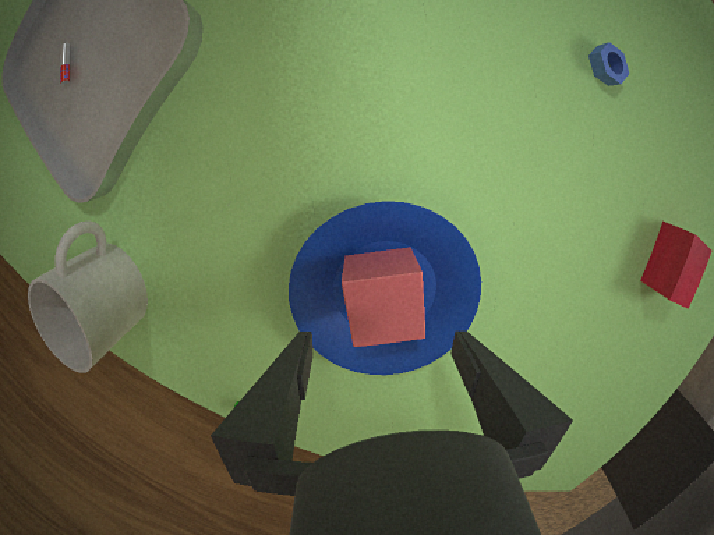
(1) Please estimate the fingertips' distance from the tray at pixel (96, 81). In cm, please. Just the number.
Solution: 32.1
(2) How far left/right must the TCP travel to sit in line with the nut at pixel (614, 60), in cm? Just the number. Count right as positive.
Solution: +20.3
(3) How far is the block at pixel (677, 264) from me, looking through this camera, in cm? Just the number.
Solution: 18.2
(4) how far in front of the tool tip is the spot at (115, 124), along the approach
In cm, please. Just the number.
Solution: 8.1
(5) Fingertips: closer than 6.2 cm to the cube at pixel (384, 297)? Write 1 for yes and 0 for no.
Solution: 1
(6) Along the approach direction, how far is the mug at pixel (91, 296) past the fingertips, in cm? Just the number.
Solution: 2.3
(7) How much higher or lower than the tool line is the nut at pixel (614, 60), as seen by the wrist camera, in cm? Just the number. Use signs: + is down.
Solution: -20.4
(8) how far do I still have to push forward to be even with the nut at pixel (614, 60)
In cm, please. Just the number.
Solution: 6.5
